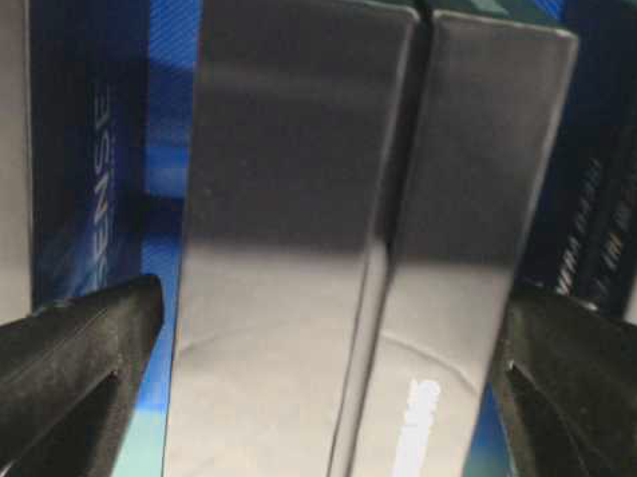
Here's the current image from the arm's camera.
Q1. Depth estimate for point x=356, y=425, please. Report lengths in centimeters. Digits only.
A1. 15.5

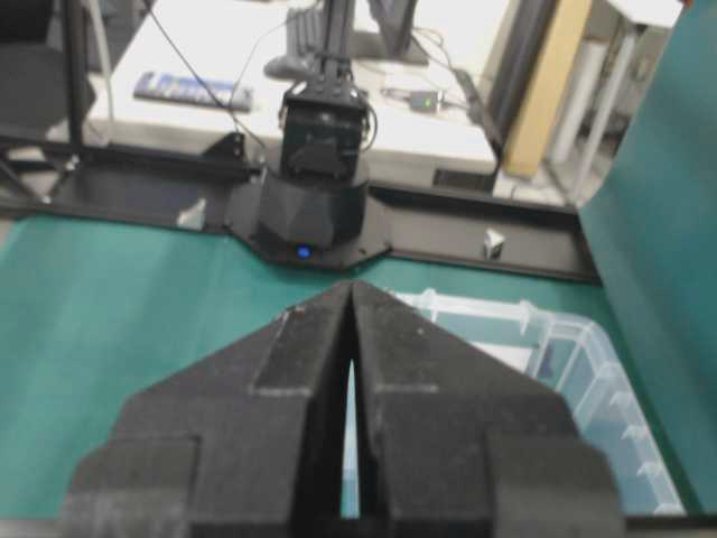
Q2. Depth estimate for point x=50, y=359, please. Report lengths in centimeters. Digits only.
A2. 65.3

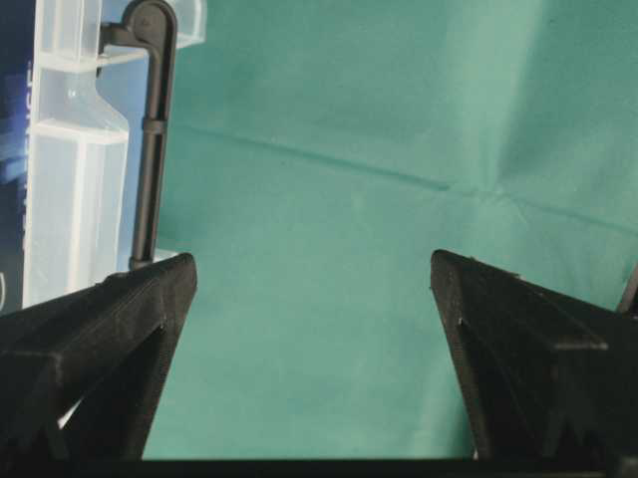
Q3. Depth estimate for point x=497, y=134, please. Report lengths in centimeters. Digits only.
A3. 34.5

